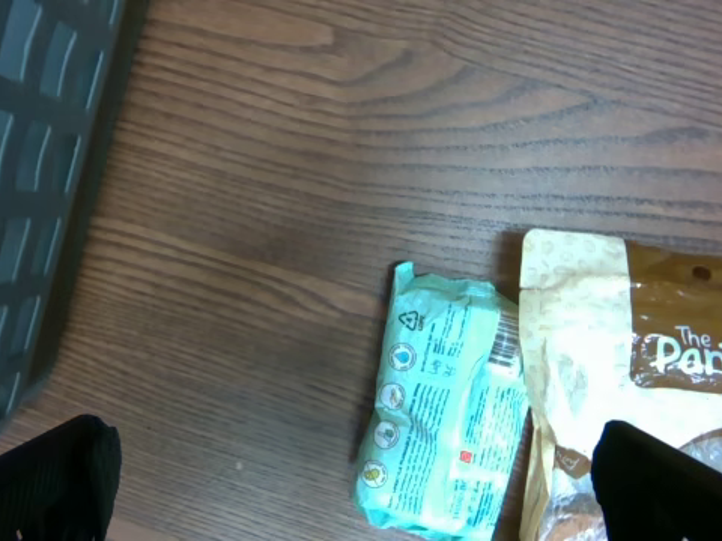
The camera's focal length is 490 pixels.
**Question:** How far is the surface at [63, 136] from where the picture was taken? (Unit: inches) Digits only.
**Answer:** 7.5

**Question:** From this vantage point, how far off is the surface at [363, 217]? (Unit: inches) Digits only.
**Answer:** 9.8

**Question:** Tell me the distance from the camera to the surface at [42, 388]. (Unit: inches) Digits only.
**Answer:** 10.4

